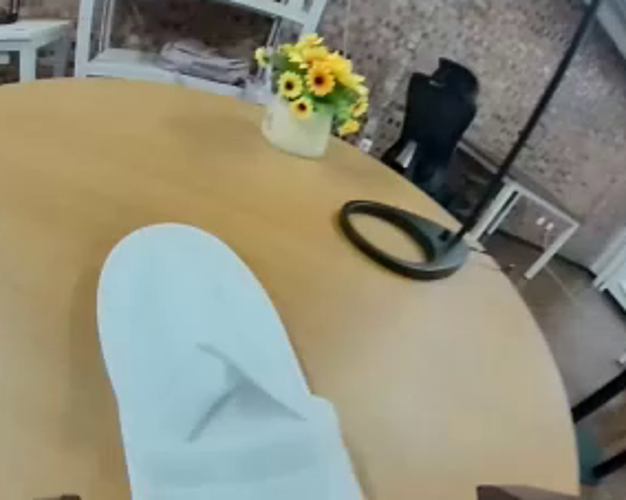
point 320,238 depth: 15.8 inches.
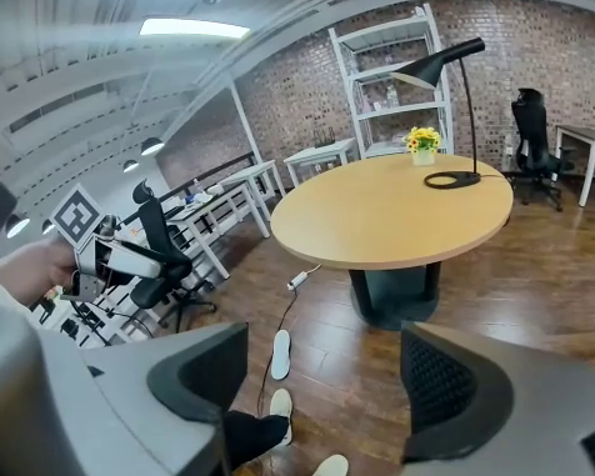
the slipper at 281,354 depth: 43.0 inches.
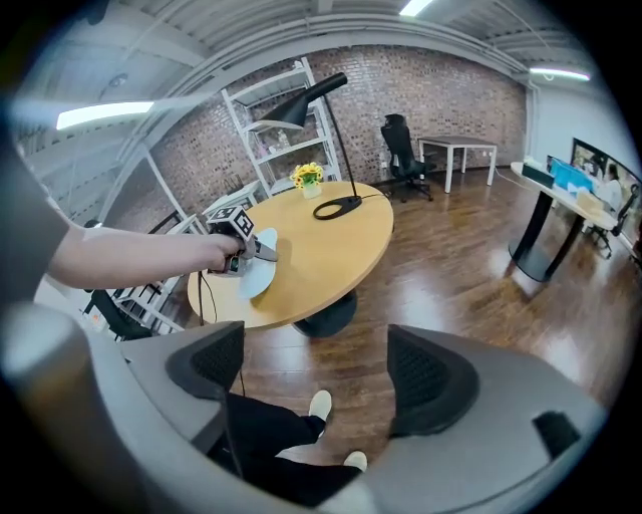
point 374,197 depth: 26.3 inches.
